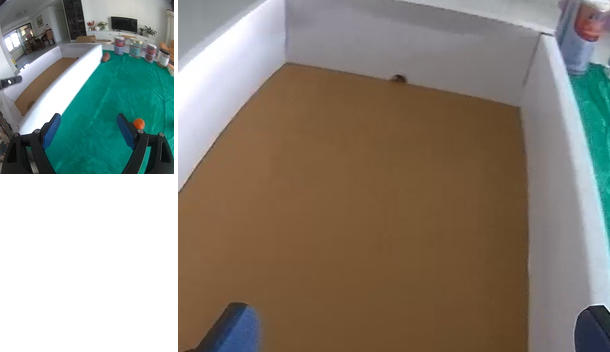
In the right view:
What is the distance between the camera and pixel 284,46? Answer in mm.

456

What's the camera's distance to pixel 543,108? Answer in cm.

34

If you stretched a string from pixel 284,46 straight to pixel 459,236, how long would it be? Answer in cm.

30

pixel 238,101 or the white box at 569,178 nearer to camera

white box at 569,178

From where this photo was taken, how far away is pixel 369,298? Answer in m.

0.27

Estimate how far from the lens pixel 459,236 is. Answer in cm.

31

